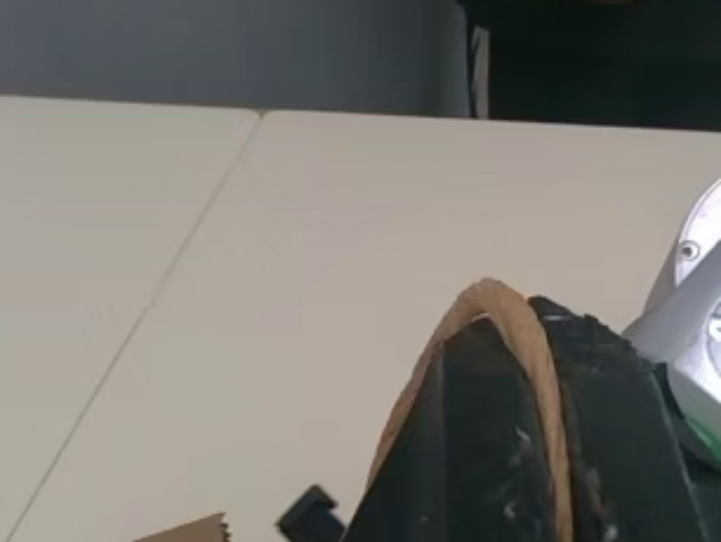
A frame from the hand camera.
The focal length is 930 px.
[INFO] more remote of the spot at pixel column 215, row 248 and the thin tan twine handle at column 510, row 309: spot at pixel column 215, row 248
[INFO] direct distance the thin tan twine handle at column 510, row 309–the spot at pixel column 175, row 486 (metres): 0.31
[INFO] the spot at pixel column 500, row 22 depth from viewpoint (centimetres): 84
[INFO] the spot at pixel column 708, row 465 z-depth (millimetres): 68
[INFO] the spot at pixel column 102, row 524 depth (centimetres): 36
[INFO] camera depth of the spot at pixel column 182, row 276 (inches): 20
